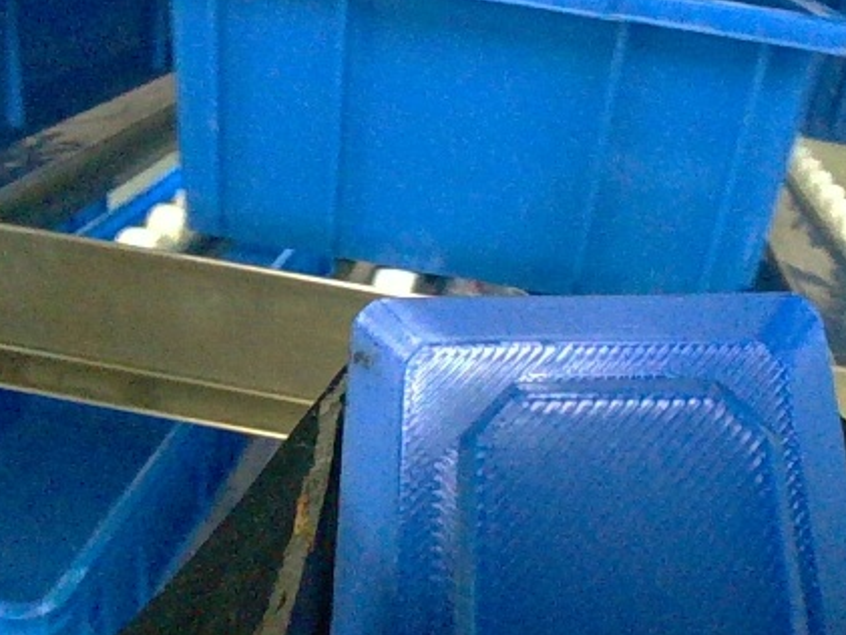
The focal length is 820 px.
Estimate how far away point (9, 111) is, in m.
0.511
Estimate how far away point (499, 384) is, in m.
0.068
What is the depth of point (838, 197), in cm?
66.5
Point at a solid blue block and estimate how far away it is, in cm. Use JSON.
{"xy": [595, 485], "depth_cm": 6.7}
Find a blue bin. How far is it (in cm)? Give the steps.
Pixel: (541, 103)
Edge pixels: (178, 61), (795, 132)
Apparent size = sqrt((795 - 178)^2 + (132 - 61)^2) = 621 px
Actual size ≈ 30.7 cm
Depth = focal length * actual size / apparent size = 820 * 30.7 / 621 = 40.5 cm
